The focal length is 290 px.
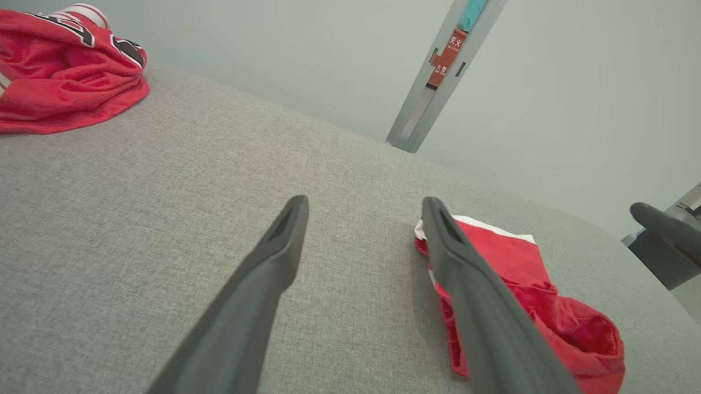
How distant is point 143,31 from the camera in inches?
24.45

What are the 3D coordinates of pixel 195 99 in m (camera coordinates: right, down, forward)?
(-0.196, -0.123, 0.353)

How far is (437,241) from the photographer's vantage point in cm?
8.6

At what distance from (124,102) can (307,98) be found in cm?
46.7

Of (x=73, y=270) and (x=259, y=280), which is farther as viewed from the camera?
(x=73, y=270)

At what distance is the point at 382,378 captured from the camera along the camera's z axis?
189 mm

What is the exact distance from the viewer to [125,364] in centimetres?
15.1

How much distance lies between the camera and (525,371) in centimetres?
5.3

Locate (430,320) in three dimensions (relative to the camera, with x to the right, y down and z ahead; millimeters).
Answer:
(65, 101, 231)

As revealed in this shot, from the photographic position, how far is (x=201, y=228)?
0.717 ft

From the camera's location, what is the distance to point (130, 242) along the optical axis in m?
0.194

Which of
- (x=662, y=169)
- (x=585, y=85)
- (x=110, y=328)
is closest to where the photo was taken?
(x=110, y=328)

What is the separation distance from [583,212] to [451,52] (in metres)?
0.735

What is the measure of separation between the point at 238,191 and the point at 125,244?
0.303 ft

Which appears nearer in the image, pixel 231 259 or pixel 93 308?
pixel 93 308

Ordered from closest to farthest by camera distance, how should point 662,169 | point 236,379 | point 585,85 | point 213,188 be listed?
1. point 236,379
2. point 213,188
3. point 585,85
4. point 662,169

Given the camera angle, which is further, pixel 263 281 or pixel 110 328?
pixel 110 328

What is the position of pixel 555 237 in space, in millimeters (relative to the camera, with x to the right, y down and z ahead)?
(318, 63, 425)

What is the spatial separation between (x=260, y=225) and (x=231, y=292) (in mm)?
180

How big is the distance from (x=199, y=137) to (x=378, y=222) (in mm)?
208

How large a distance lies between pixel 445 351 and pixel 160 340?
194mm

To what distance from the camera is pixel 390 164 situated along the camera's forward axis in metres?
0.403

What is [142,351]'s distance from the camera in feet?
0.515
